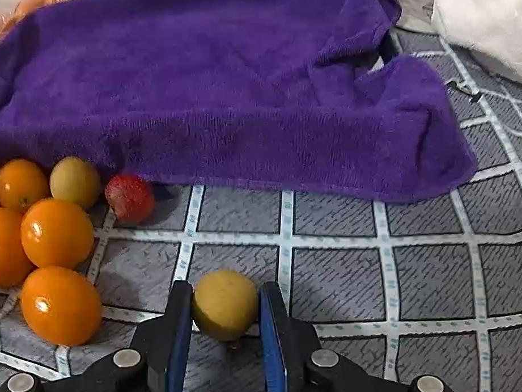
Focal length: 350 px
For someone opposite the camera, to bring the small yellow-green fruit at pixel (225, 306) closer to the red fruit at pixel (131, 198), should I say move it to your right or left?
Right.
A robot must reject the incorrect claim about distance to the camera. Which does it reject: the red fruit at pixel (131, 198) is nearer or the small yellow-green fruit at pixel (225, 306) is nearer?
The red fruit is nearer.
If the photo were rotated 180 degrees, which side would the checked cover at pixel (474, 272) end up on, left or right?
Left.
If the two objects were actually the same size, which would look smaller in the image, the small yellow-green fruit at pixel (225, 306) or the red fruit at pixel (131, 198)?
The red fruit.
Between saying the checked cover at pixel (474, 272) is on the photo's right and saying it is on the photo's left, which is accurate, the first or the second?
The first.
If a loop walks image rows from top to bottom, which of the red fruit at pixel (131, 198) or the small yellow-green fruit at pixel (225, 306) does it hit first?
The red fruit.
